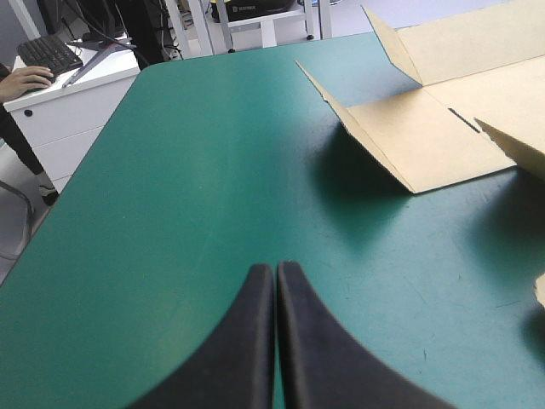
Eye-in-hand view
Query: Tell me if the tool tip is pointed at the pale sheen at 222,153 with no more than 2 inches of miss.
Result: no
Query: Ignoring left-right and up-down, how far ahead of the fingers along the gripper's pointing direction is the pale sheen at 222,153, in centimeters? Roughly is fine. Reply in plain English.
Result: Projected onto the approach axis, the distance from the fingertips to the pale sheen at 222,153 comes to 36 centimeters.
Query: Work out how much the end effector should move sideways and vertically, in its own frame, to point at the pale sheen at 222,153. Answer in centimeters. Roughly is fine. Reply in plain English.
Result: The sideways and vertical offset from the gripper's axis to the pale sheen at 222,153 is 5 centimeters to the left and 7 centimeters down.
